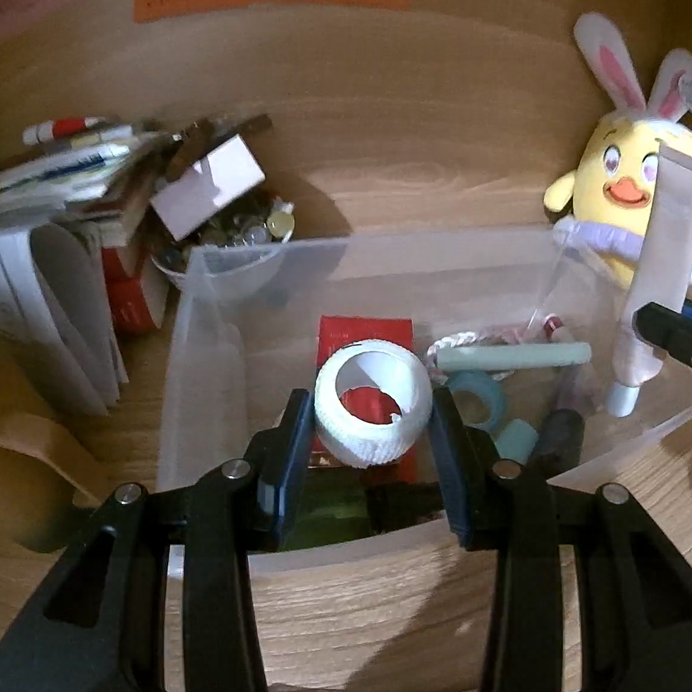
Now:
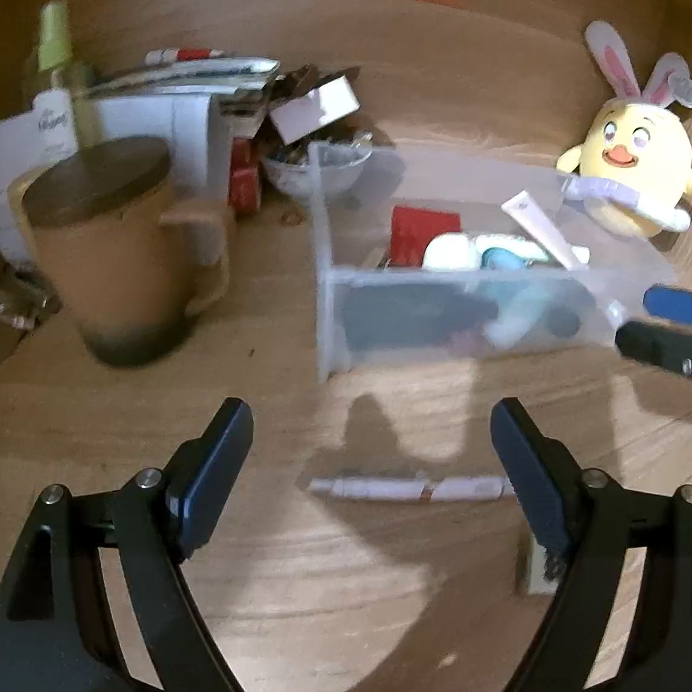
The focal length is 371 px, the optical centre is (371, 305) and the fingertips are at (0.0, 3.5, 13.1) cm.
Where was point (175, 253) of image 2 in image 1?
[27, 465]
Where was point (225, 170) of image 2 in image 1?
[99, 293]
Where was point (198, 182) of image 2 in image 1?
[51, 337]
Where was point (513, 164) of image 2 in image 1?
[482, 231]
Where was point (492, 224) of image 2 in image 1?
[461, 307]
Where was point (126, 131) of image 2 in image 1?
out of view
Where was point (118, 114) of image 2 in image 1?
out of view
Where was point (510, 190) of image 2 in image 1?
[483, 265]
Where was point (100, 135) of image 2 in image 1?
out of view
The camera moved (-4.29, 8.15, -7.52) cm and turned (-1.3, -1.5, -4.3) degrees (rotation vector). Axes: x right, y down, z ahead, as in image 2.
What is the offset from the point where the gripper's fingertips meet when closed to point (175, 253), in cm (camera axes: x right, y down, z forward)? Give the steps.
Match in image 1: (27, 465)
Lens distortion: too large to triangulate
Depth ≈ 17.5 cm
Right of the camera ≈ -10.4 cm
Down from the camera ≈ -2.8 cm
Offset = (right, down, depth) − fingertips = (-10.4, -2.8, 17.5) − (0.0, 3.5, 13.1) = (-10.4, -6.3, 4.4) cm
Would closing now pinch that exact spot? no
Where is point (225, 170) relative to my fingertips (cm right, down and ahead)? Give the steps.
Match in image 1: (99, 293)
Lens distortion: too large to triangulate
Depth ≈ 25.2 cm
Right of the camera ≈ -11.1 cm
Down from the camera ≈ -10.3 cm
Offset = (right, down, depth) − fingertips = (-11.1, -10.3, 25.2) − (0.0, 3.5, 13.1) = (-11.1, -13.8, 12.1) cm
Would closing now pinch that exact spot? no
